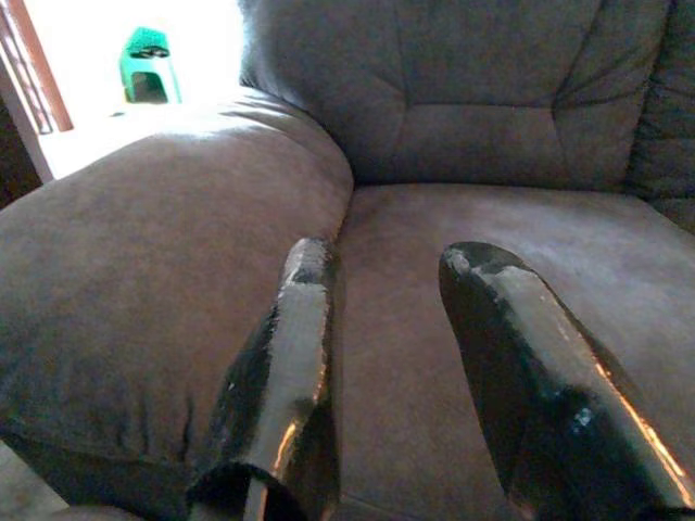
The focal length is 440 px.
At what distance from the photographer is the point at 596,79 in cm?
64.9

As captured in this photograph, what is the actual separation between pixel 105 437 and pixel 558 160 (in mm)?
677

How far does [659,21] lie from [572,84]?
5.62 inches

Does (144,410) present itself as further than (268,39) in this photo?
No

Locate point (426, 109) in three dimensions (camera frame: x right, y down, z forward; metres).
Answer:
(0.125, -0.218, 0.664)

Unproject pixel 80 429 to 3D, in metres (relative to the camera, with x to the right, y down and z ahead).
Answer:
(-0.171, 0.115, 0.282)

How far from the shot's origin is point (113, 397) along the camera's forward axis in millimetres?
275

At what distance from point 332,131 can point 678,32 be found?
0.52 meters

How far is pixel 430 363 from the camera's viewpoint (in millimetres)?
389

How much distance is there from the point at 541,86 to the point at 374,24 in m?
0.27

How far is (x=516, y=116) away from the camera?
0.66 m

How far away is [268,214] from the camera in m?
0.43

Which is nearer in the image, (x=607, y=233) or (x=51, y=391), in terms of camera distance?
(x=51, y=391)

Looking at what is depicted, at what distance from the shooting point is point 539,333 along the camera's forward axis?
0.06 m

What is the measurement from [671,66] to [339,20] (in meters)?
0.50

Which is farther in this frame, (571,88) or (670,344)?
(571,88)

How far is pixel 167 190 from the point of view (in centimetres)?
39.2

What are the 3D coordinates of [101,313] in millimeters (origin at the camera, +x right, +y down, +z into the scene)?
(-159, 40, 285)

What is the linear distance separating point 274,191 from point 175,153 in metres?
0.11

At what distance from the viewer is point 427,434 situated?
0.35 meters

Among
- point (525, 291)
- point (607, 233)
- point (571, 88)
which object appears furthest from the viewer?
point (571, 88)

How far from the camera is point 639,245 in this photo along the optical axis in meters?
0.52

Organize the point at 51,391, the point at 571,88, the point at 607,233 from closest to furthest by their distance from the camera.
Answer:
the point at 51,391, the point at 607,233, the point at 571,88
